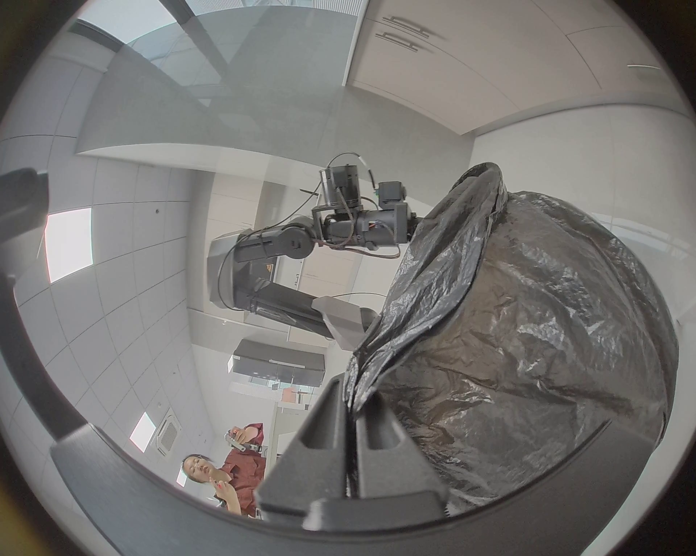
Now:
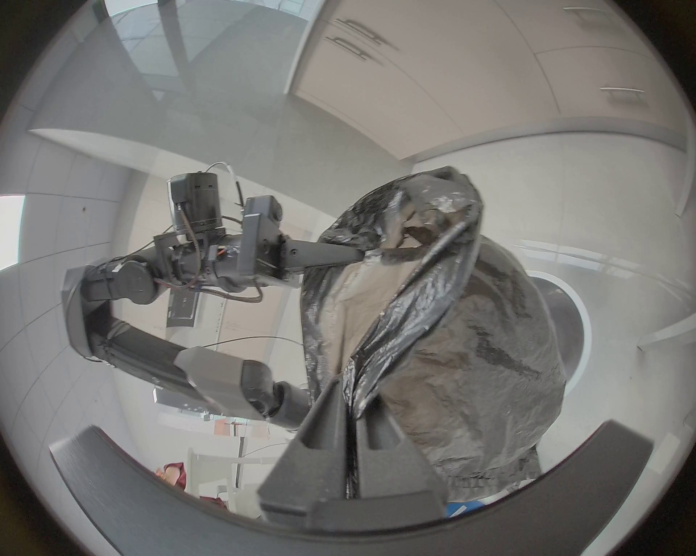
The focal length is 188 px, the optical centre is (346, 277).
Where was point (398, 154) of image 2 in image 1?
[458, 130]
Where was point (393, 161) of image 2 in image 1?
[454, 137]
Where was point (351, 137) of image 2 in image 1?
[412, 118]
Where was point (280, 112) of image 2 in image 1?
[343, 103]
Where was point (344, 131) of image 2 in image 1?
[405, 113]
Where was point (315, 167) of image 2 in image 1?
[383, 150]
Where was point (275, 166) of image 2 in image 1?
[347, 153]
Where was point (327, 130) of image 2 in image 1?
[389, 114]
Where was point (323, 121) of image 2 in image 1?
[384, 107]
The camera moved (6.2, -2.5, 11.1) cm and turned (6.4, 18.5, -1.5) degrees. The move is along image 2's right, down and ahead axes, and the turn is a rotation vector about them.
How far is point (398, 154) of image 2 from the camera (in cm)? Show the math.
Match in image 1: (458, 130)
Lens distortion: too large to triangulate
Depth by eye ~ 87.3 cm
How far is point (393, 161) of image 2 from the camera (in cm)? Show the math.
Match in image 1: (454, 137)
Lens distortion: too large to triangulate
Depth by eye ~ 90.7 cm
